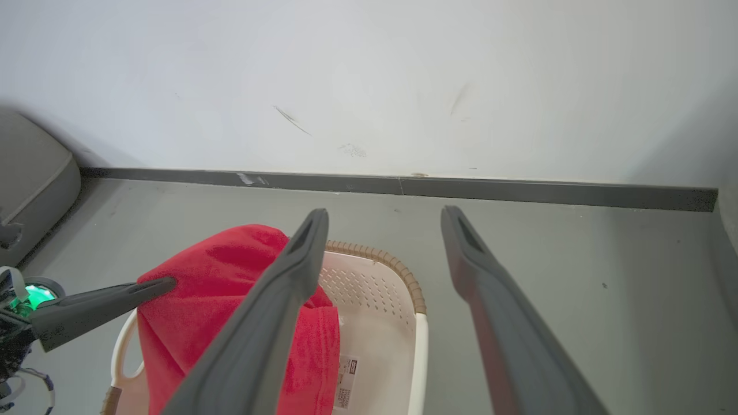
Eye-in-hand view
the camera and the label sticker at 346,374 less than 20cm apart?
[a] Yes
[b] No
b

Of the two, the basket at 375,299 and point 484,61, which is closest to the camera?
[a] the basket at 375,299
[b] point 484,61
b

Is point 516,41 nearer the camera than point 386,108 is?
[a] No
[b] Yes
b

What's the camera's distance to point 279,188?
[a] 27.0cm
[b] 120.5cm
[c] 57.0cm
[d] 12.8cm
c

